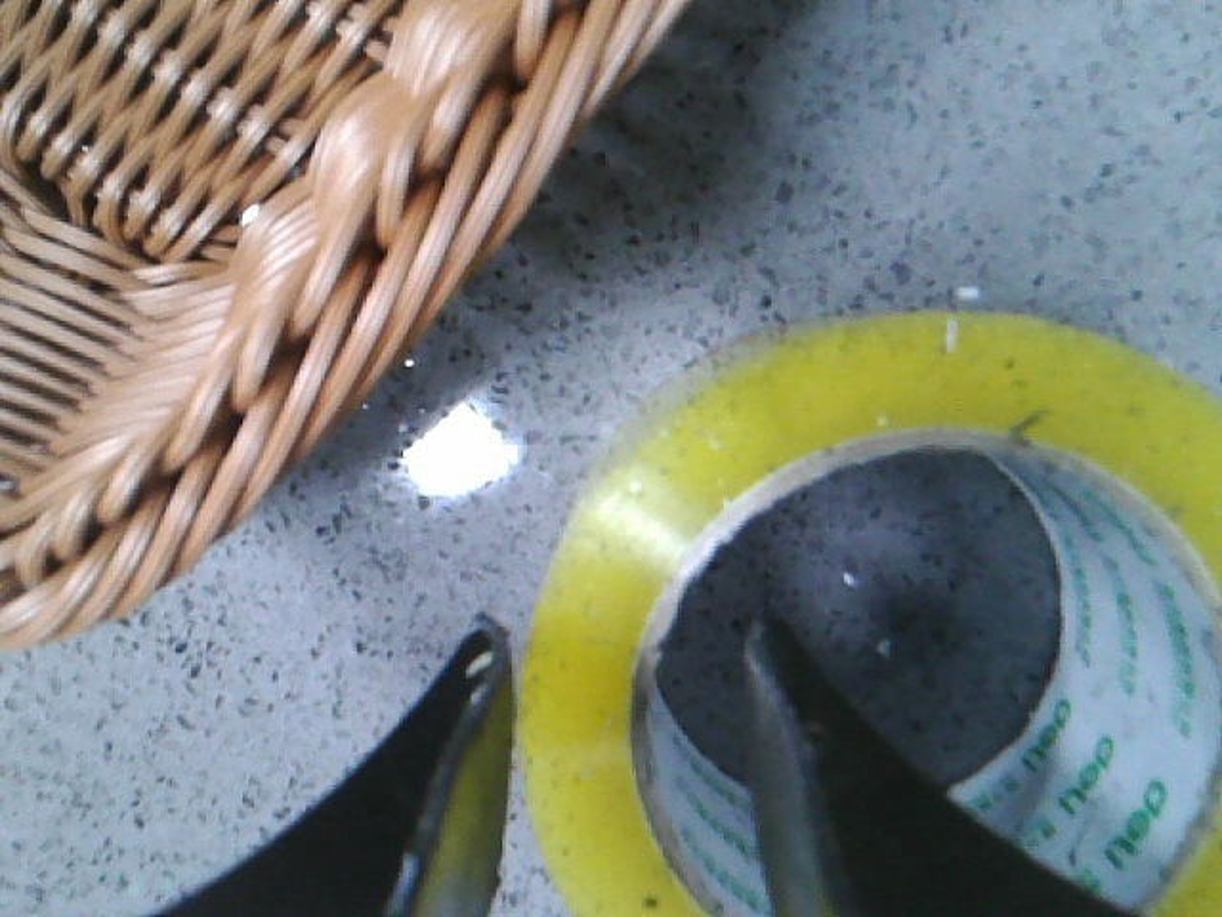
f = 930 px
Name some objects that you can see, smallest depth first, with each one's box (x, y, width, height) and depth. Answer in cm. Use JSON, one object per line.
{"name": "yellow tape roll", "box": [521, 313, 701, 604], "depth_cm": 12.2}
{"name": "brown wicker basket", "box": [0, 0, 685, 648], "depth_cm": 15.3}

